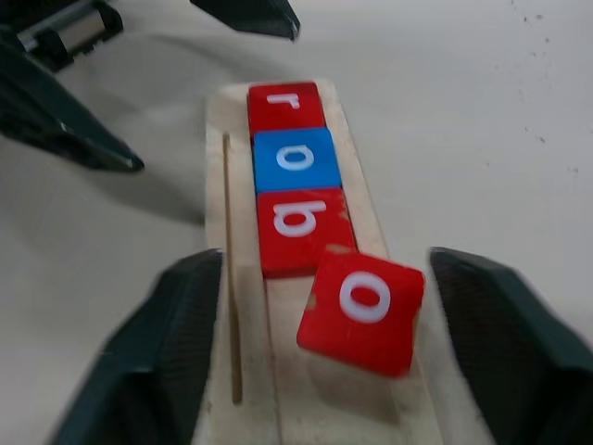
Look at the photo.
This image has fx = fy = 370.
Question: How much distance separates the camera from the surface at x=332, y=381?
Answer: 10.0 centimetres

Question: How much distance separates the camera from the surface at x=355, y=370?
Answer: 10.1 centimetres

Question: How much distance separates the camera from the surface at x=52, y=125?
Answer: 8.9 centimetres

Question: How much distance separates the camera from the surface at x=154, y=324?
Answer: 6.7 centimetres

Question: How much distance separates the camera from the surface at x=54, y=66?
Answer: 13.1 centimetres

